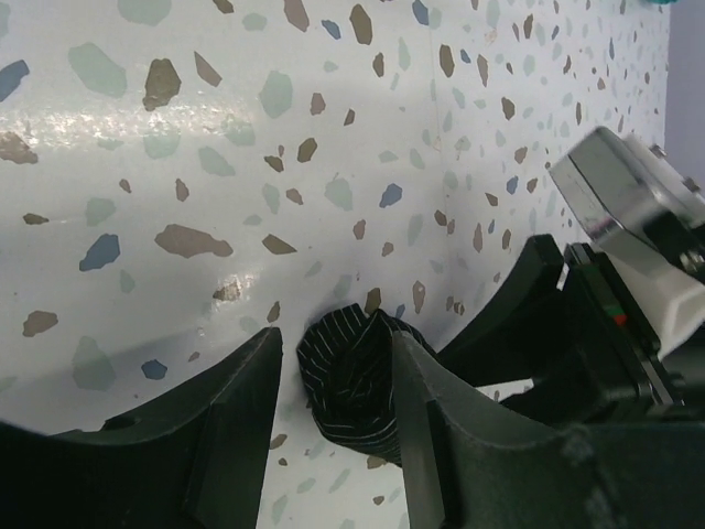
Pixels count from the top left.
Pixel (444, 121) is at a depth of 26.9 cm.
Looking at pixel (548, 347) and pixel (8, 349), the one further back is pixel (548, 347).
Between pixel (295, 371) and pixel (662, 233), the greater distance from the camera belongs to pixel (295, 371).
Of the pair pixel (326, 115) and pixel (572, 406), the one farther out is pixel (326, 115).
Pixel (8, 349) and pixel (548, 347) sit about 22.4 cm from each other.
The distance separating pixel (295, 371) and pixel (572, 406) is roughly 12.3 cm.
